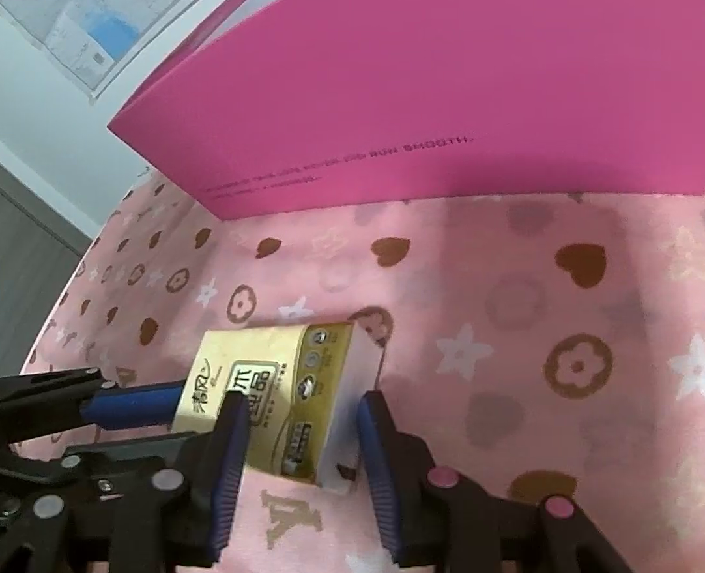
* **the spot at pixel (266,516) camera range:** 123 millimetres
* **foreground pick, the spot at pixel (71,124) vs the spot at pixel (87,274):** the spot at pixel (87,274)
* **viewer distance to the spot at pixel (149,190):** 418 millimetres
